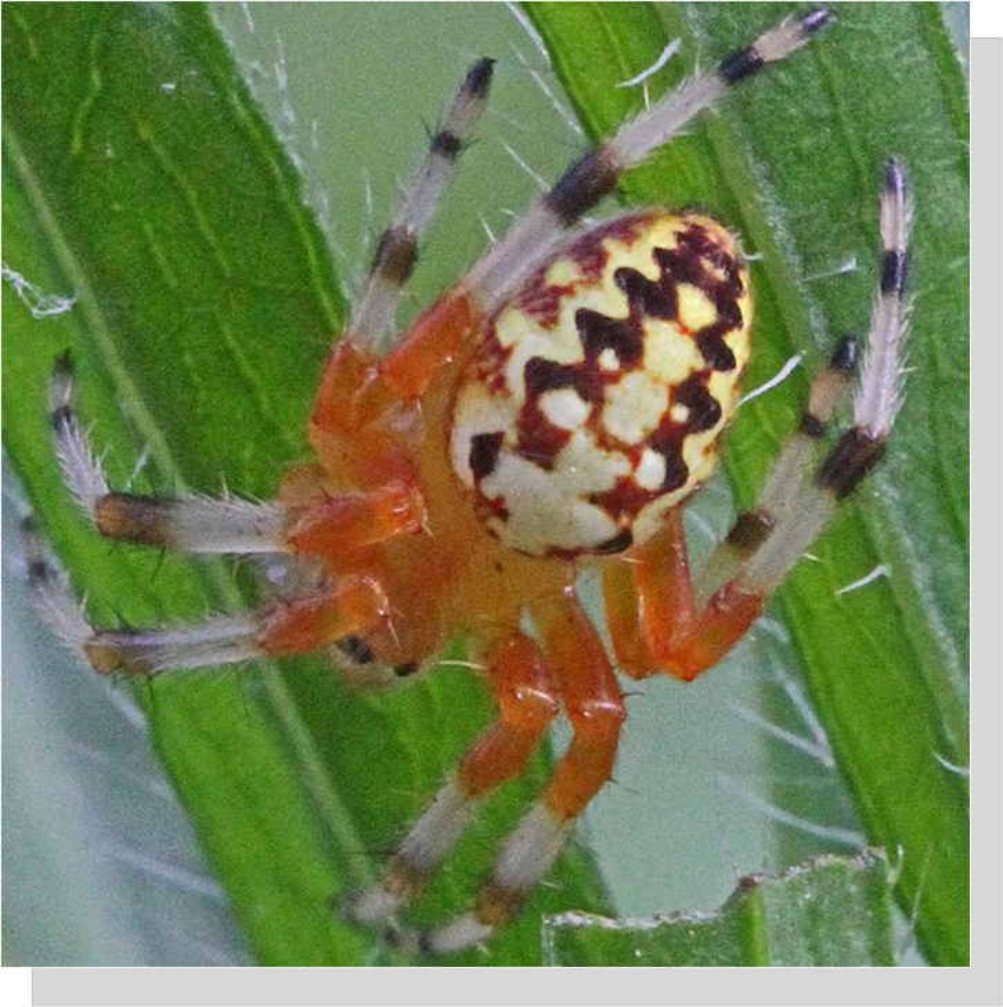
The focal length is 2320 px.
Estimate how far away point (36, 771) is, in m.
0.067
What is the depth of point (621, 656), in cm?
6.4
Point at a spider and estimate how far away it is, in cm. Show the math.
Location: (518, 479)
Edge pixels: (103, 672), (891, 161)
Size in pixels = √((891 − 103)² + (672 − 161)²) = 939 px
Actual size ≈ 2.4 cm
Depth = focal length × actual size / size in pixels = 2320 × 2.4 / 939 = 5.9 cm
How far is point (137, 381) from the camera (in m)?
0.064
